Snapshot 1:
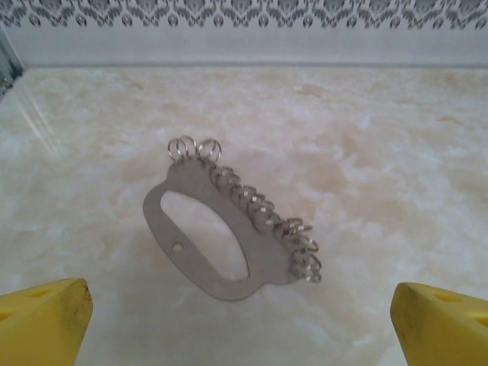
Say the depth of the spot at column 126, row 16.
15.4 in.
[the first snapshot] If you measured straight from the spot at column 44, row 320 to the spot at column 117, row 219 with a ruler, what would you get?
6.9 in.
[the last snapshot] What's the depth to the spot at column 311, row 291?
8.1 in.
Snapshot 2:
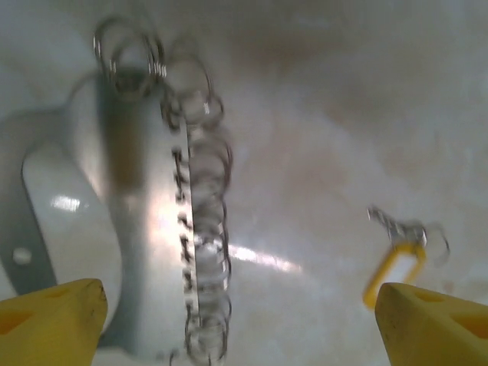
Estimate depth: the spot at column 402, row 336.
3.2 in.
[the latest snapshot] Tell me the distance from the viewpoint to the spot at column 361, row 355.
7.9 in.
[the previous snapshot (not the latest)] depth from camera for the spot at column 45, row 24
15.4 in.
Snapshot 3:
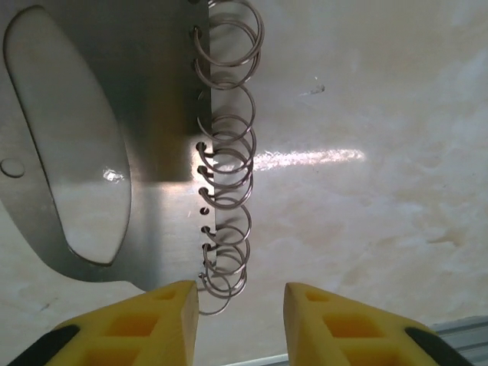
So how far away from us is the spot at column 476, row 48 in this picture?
4.9 in.
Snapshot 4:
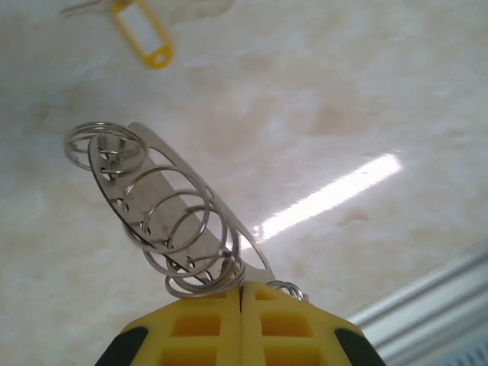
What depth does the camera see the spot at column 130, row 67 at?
7.9 in.
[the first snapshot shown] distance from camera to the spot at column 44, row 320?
2.9 in.
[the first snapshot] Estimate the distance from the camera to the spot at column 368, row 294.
8.1 in.
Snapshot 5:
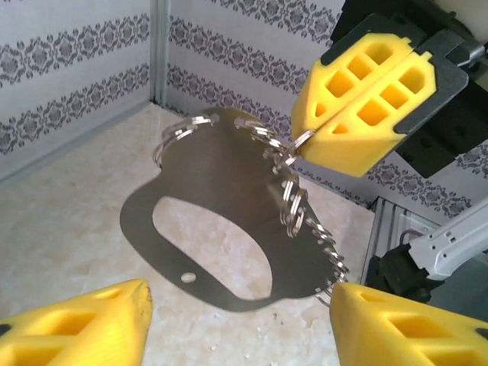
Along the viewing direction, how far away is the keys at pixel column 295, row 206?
5.5 in.
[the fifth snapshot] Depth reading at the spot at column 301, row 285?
6.9 in.
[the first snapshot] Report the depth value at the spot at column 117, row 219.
9.4 in.
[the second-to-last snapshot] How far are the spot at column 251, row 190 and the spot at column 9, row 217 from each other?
6.9 in.
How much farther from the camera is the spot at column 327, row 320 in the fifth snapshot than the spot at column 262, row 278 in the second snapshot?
15.0 in.
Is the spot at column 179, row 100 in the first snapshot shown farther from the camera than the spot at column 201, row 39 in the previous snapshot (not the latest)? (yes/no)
Yes.
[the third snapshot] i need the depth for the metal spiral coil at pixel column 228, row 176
5.2 in.
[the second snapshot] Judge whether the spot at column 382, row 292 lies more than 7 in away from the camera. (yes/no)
No.
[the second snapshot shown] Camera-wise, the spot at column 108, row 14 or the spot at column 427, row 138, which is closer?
The spot at column 108, row 14.
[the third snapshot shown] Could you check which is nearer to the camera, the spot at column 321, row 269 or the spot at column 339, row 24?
The spot at column 339, row 24.
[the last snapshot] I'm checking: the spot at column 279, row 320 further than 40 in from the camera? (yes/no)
No.
